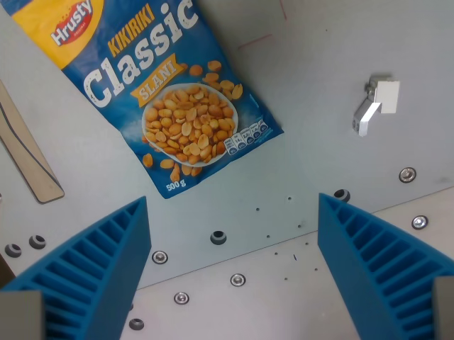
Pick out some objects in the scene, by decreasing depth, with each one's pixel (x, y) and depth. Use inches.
1. wooden strip: [20, 144]; 17.0 in
2. white metal bracket: [382, 92]; 15.8 in
3. blue peanut snack bag: [155, 70]; 14.5 in

